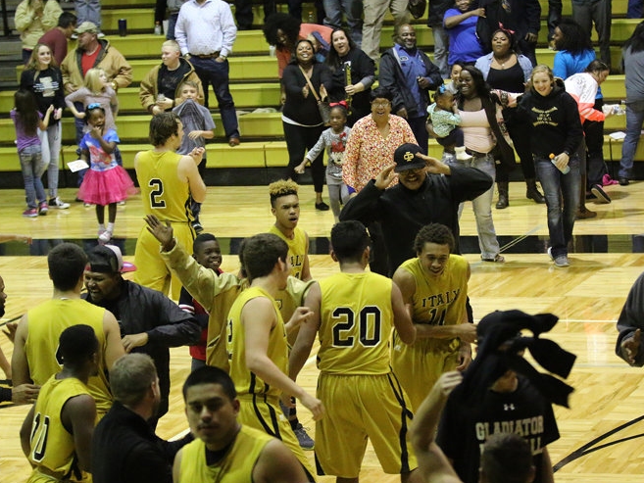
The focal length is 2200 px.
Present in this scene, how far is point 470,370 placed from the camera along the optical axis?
23.3 feet

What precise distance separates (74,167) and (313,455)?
14304mm

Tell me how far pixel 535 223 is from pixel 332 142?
3132mm

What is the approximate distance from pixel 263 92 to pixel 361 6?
3.72 m

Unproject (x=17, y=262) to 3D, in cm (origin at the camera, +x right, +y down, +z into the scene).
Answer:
(-353, 24, 2546)

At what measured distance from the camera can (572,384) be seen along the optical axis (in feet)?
50.9

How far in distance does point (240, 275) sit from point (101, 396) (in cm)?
205

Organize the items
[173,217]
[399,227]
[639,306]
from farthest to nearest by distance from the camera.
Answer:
[173,217]
[399,227]
[639,306]

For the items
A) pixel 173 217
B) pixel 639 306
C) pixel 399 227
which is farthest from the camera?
pixel 173 217

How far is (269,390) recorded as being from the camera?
10246mm

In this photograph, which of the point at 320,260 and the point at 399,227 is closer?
the point at 399,227

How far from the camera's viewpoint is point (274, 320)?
9.94 meters

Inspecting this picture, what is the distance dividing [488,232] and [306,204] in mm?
7908

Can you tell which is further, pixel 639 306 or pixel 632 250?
pixel 632 250

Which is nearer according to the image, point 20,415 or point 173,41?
point 20,415

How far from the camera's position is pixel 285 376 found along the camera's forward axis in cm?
961

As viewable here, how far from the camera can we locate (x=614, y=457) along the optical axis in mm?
13021

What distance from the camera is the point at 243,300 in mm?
9973

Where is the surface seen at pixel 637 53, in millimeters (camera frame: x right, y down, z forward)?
(4176, -2490, 29216)

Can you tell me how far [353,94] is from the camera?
2786 cm

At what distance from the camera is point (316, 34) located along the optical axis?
29.0 m

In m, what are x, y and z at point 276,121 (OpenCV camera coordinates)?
(-0.70, -1.85, 34.13)

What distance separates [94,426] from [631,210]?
60.3ft
